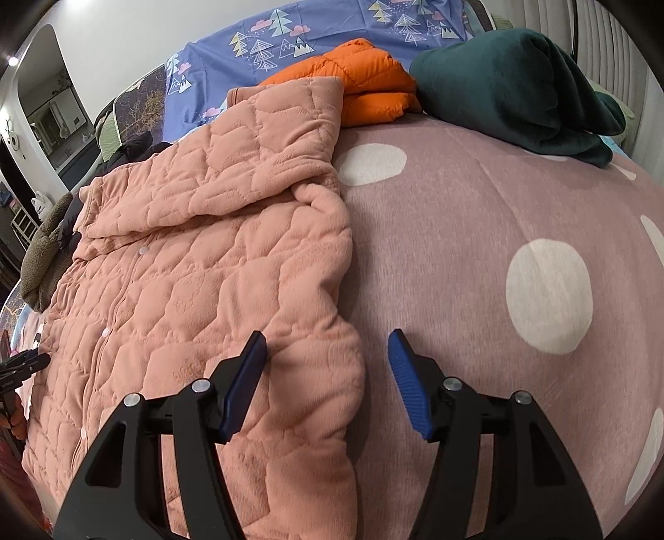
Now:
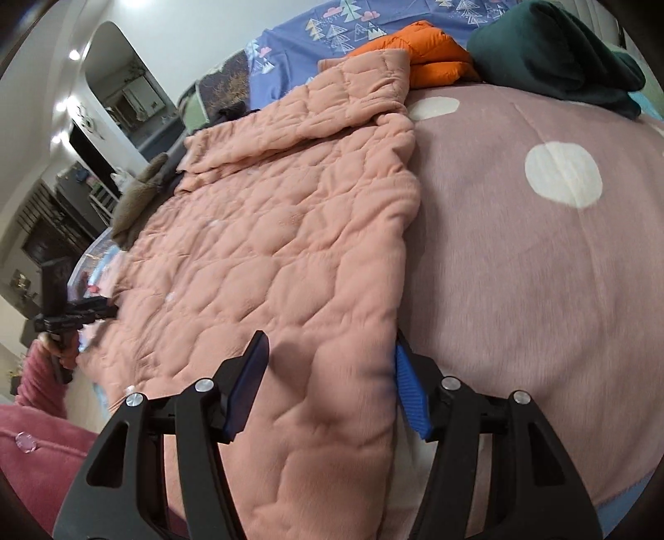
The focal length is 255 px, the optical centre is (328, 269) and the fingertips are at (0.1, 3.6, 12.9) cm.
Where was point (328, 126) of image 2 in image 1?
[228, 201]
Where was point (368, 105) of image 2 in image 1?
[284, 170]
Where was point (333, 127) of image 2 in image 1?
[234, 203]
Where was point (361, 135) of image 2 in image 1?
[271, 221]
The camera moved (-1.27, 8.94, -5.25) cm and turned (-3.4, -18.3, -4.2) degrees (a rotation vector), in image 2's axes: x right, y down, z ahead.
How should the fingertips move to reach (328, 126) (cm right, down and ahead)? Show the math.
Same point in image 1: (228, 201)
Lens distortion: too large to triangulate
Depth ≈ 25.3 cm
Right of the camera ≈ 0.0 cm
Down from the camera ≈ -16.0 cm
Offset = (right, down, depth) − fingertips = (0.0, -16.0, 25.3) − (0.1, 3.6, 12.9) = (-0.1, -19.6, 12.4) cm
Is that point where the fingertips would close? no
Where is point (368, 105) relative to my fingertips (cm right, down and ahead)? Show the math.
Same point in image 1: (284, 170)
Lens distortion: too large to triangulate
Depth ≈ 23.1 cm
Right of the camera ≈ 4.3 cm
Down from the camera ≈ -17.7 cm
Offset = (right, down, depth) − fingertips = (4.3, -17.7, 23.1) − (0.1, 3.6, 12.9) = (4.2, -21.3, 10.2) cm
Is that point where the fingertips would close? no
